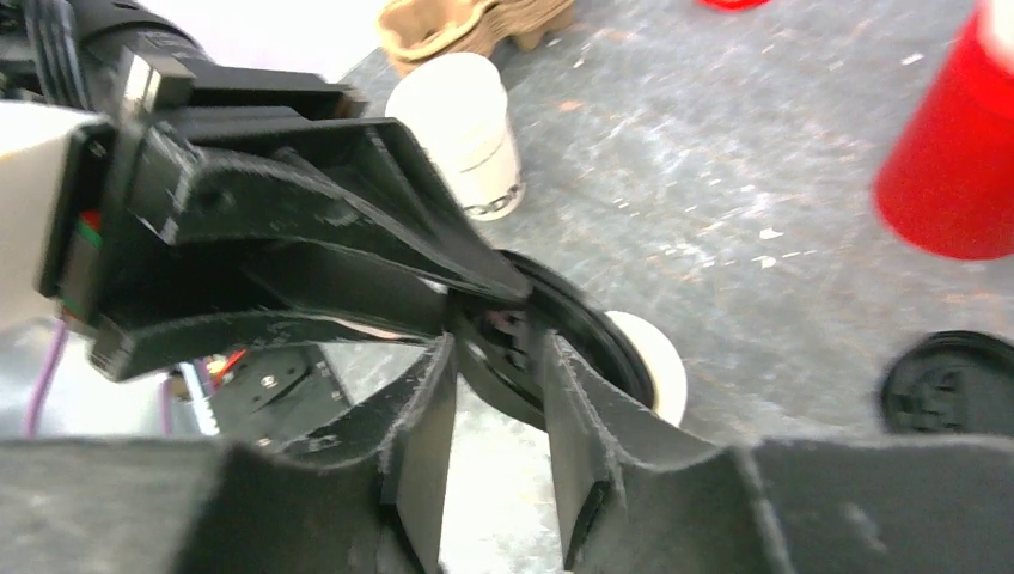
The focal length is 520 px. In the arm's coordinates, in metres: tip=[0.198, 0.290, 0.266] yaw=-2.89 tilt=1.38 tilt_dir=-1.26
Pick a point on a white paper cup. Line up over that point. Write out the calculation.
White paper cup: pixel (449, 98)
Where the gripper would land: (515, 367)
Offset right in the picture ~ -0.075 m
Offset up in the picture ~ 0.251 m
Picture right, in the arm's axes = (cos(yaw), sin(yaw)) = (cos(-2.89), sin(-2.89)) = (-0.969, -0.249)
Picture up, in the arm's axes = (-sin(yaw), cos(yaw)) = (0.249, -0.969)
Move = offset right * picture right + offset up * picture up = -0.075 * (-0.969, -0.249) + 0.251 * (0.249, -0.969) = (0.135, -0.225) m
Target = tip + move = (0.198, 0.290) + (0.135, -0.225) = (0.333, 0.065) m
Length of the move = sqrt(0.135**2 + (-0.225)**2) = 0.262 m
Lined up already (within 0.02 m)? 0.262 >= 0.02, so no
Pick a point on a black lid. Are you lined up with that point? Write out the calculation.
Black lid: pixel (948, 383)
Where the gripper would land: (515, 367)
Offset right in the picture ~ 0.215 m
Offset up in the picture ~ 0.039 m, after correcting for the viewing angle (in raw pixels, the point is below the landing spot)
Picture right, in the arm's axes = (cos(yaw), sin(yaw)) = (cos(-2.89), sin(-2.89)) = (-0.969, -0.249)
Picture up, in the arm's axes = (-sin(yaw), cos(yaw)) = (0.249, -0.969)
Move = offset right * picture right + offset up * picture up = 0.215 * (-0.969, -0.249) + 0.039 * (0.249, -0.969) = (-0.199, -0.091) m
Target = tip + move = (0.198, 0.290) + (-0.199, -0.091) = (-0.001, 0.199) m
Length of the move = sqrt((-0.199)**2 + (-0.091)**2) = 0.219 m
Lined up (within 0.02 m)? 0.219 >= 0.02, so no
